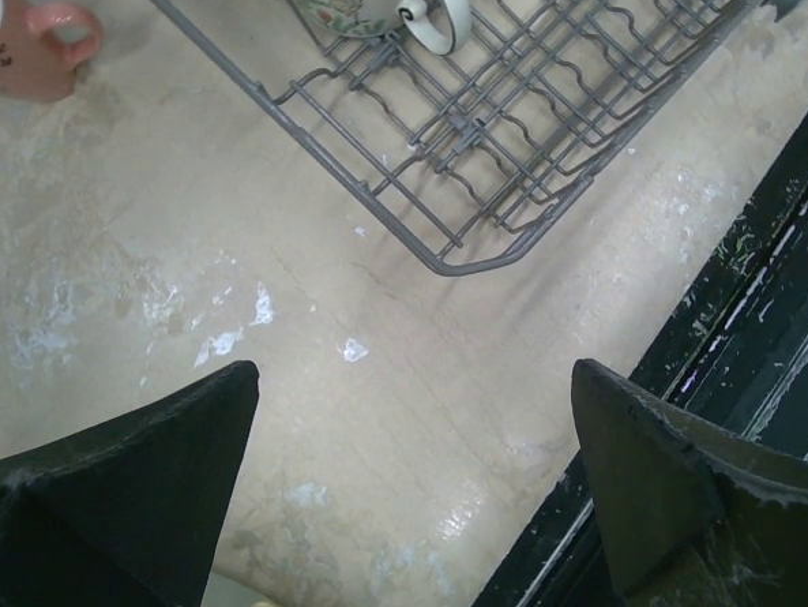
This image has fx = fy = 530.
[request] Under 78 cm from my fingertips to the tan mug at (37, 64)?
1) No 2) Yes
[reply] 2
